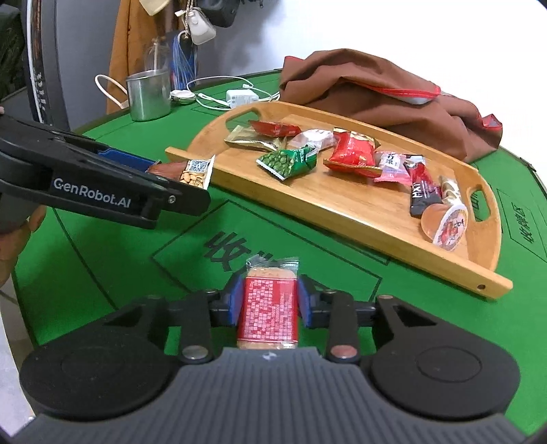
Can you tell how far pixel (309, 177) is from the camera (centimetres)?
27.1 cm.

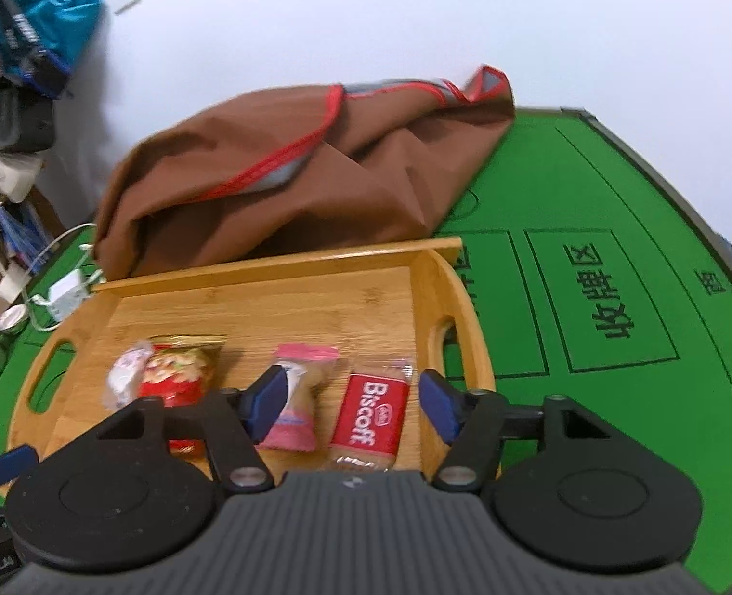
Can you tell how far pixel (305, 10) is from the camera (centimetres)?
50.4 cm.

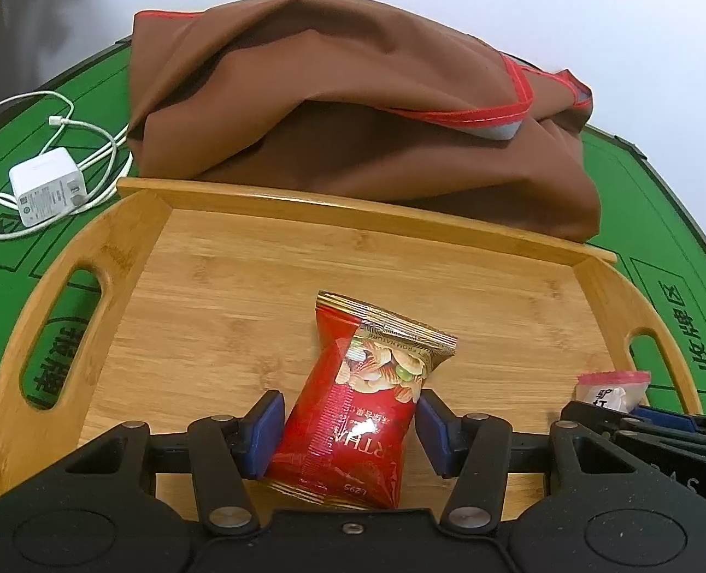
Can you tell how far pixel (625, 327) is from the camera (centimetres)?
23.5 cm.

